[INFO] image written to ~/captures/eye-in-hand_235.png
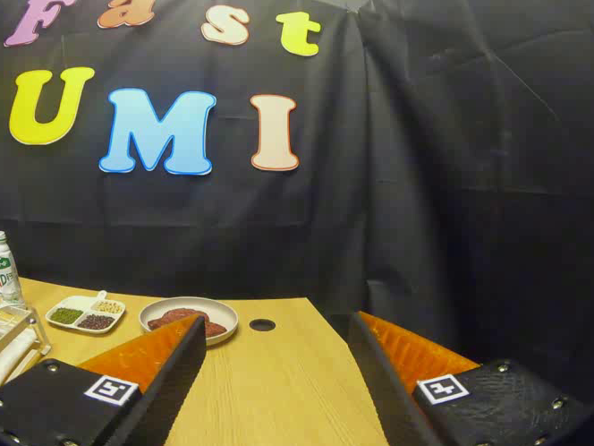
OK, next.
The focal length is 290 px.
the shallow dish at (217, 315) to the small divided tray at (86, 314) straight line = 10.6in
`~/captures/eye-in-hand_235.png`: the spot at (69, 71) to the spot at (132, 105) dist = 12.7in
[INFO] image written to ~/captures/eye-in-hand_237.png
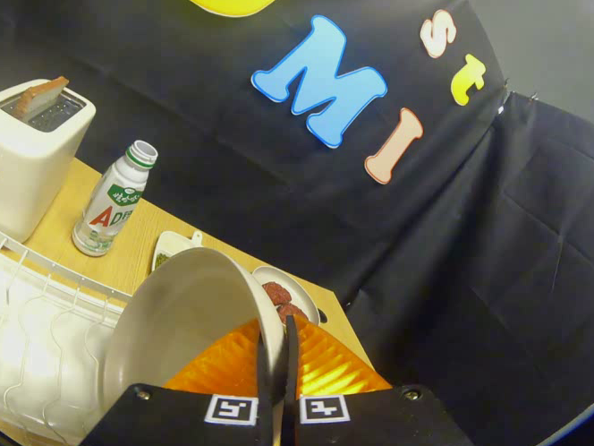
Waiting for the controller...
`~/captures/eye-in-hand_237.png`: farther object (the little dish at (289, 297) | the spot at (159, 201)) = The spot at (159, 201)
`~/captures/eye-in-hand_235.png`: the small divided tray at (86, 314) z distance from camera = 17.0in
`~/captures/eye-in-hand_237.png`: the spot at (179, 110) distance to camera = 24.6in
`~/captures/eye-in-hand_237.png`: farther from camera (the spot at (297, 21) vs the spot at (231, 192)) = The spot at (231, 192)
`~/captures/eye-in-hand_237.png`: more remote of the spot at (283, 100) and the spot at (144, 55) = The spot at (283, 100)
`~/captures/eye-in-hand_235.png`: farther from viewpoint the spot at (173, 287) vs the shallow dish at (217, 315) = The spot at (173, 287)
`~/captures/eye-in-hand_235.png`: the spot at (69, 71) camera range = 25.3in
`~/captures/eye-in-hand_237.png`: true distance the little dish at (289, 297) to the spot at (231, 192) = 15.0in
